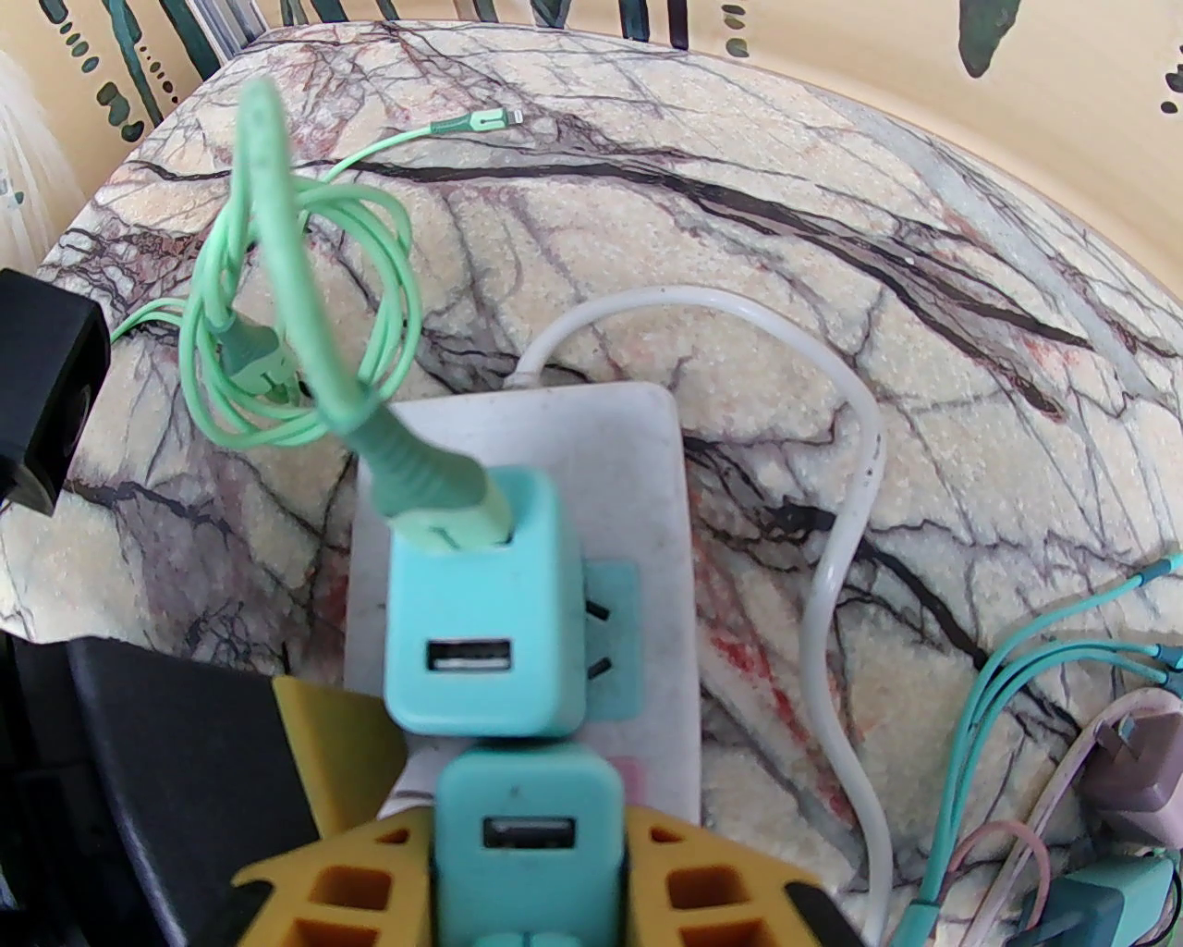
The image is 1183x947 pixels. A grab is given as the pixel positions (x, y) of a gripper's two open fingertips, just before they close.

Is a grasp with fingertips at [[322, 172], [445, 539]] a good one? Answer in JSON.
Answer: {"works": true}

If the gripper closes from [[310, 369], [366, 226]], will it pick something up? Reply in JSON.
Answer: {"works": false, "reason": "too_narrow"}

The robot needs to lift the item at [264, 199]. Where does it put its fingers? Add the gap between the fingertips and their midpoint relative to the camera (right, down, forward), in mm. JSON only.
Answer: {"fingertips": [[260, 359], [445, 267]], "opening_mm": 30, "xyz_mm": [-26, -24, 85]}

